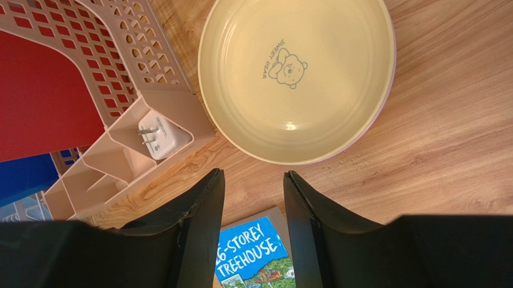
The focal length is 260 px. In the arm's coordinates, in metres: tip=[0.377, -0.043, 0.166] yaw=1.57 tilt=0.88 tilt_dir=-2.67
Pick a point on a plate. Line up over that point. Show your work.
Plate: pixel (296, 58)
Spot straight below the gripper: (314, 146)
Offset right in the image ~ -0.022 m
Offset up in the image ~ 0.088 m
Image right, in the arm's axes = (cos(yaw), sin(yaw)) = (cos(1.57), sin(1.57)) = (0.001, 1.000)
Image up, in the arm's axes = (-sin(yaw), cos(yaw)) = (-1.000, 0.001)
Move = offset right * image right + offset up * image up = -0.022 * (0.001, 1.000) + 0.088 * (-1.000, 0.001) = (-0.088, -0.022) m
Goal = tip + move = (0.377, -0.043) + (-0.088, -0.022) = (0.289, -0.065) m
Length of the move = sqrt((-0.088)**2 + (-0.022)**2) = 0.091 m
Lined up before the move (within 0.02 m)? 0.091 >= 0.02, so no
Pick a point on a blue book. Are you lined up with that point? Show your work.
Blue book: pixel (253, 261)
Spot straight below the gripper: (314, 146)
Offset right in the image ~ -0.074 m
Offset up in the image ~ -0.148 m
Image right, in the arm's axes = (cos(yaw), sin(yaw)) = (cos(1.57), sin(1.57)) = (0.001, 1.000)
Image up, in the arm's axes = (-sin(yaw), cos(yaw)) = (-1.000, 0.001)
Move = offset right * image right + offset up * image up = -0.074 * (0.001, 1.000) + (-0.148) * (-1.000, 0.001) = (0.148, -0.074) m
Goal = tip + move = (0.377, -0.043) + (0.148, -0.074) = (0.525, -0.117) m
Length of the move = sqrt(0.148**2 + (-0.074)**2) = 0.165 m
Lined up (within 0.02 m)? 0.165 >= 0.02, so no
